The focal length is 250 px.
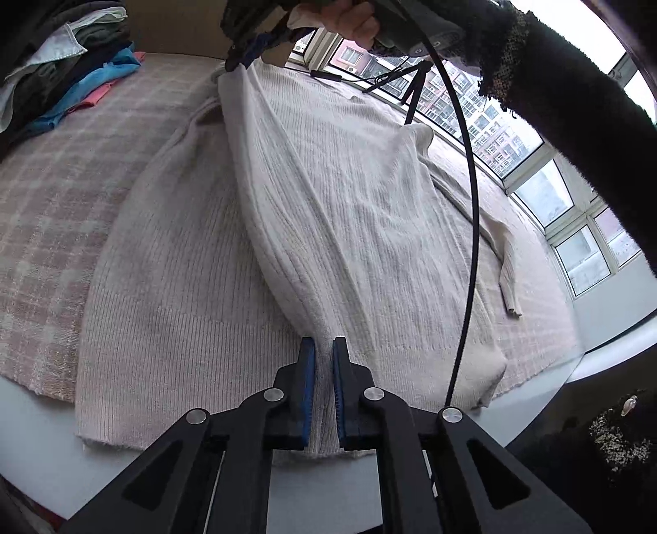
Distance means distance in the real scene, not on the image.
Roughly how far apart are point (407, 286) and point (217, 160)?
0.198 meters

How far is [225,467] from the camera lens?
0.145 feet

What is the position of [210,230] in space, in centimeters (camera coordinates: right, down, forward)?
(-7.6, -2.9, 15.6)

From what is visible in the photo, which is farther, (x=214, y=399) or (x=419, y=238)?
(x=419, y=238)

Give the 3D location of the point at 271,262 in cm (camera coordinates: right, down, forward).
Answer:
(-3.2, -0.7, 15.2)

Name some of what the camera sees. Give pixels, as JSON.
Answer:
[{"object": "window", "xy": [546, 193]}]

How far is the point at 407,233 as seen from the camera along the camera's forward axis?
0.839 feet

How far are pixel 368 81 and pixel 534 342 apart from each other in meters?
0.749

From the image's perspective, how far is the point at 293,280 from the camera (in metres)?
0.151

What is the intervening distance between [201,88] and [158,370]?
1.171 feet

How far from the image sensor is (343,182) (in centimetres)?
25.1

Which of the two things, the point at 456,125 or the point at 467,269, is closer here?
the point at 467,269

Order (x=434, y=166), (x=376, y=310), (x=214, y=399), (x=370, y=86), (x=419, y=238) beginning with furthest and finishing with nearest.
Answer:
1. (x=370, y=86)
2. (x=434, y=166)
3. (x=419, y=238)
4. (x=376, y=310)
5. (x=214, y=399)

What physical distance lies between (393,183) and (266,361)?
0.258m

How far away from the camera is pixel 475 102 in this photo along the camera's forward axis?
574 millimetres

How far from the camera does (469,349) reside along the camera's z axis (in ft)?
0.686

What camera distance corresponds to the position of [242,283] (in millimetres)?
150

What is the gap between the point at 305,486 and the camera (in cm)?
11.0
